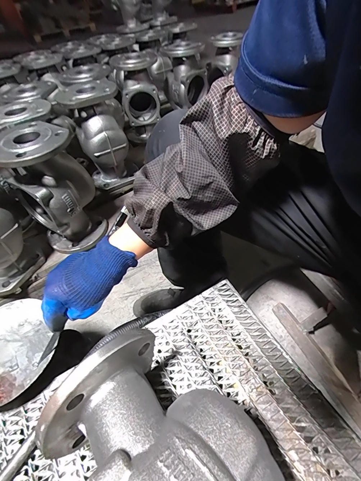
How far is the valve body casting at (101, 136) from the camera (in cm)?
77.5
